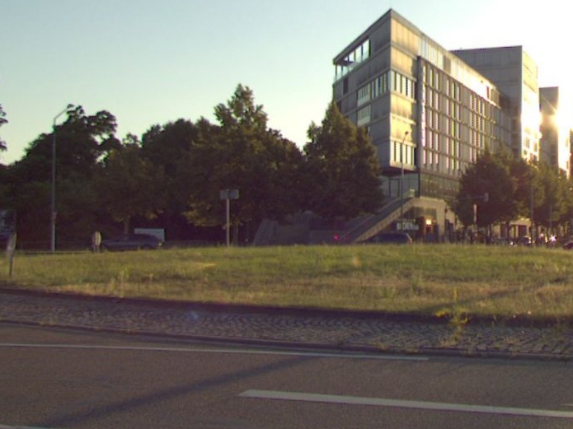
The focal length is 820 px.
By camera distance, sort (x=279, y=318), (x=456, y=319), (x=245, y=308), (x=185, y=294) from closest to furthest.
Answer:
(x=456, y=319)
(x=279, y=318)
(x=245, y=308)
(x=185, y=294)

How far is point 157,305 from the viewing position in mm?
13277

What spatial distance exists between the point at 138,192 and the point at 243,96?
11996mm

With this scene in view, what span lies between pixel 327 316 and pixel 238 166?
5811 cm

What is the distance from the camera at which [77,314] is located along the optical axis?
1255 centimetres

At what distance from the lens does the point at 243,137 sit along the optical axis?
66.1 m

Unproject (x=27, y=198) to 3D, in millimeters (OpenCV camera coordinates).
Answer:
(-22398, -1369, 75636)

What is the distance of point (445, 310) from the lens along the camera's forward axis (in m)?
11.1

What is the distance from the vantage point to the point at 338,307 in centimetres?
1173

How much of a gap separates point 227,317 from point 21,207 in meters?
71.1

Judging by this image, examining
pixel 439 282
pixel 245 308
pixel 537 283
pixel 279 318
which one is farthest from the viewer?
pixel 439 282

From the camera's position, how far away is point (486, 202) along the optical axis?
74.5m

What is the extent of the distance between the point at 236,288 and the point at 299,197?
5281cm

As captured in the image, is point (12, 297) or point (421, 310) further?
point (12, 297)

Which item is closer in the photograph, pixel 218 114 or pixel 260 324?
pixel 260 324

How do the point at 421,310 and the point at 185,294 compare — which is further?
the point at 185,294

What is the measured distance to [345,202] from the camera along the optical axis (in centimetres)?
6793

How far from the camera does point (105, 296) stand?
560 inches

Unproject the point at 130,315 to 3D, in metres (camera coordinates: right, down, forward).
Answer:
(-2.19, 1.41, 12.19)

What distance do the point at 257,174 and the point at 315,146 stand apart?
30.6ft

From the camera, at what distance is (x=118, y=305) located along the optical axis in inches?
539

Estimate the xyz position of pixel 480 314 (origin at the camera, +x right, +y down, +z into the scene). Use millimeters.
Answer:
(2526, 1276, 10499)

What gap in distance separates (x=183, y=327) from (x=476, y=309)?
397 centimetres
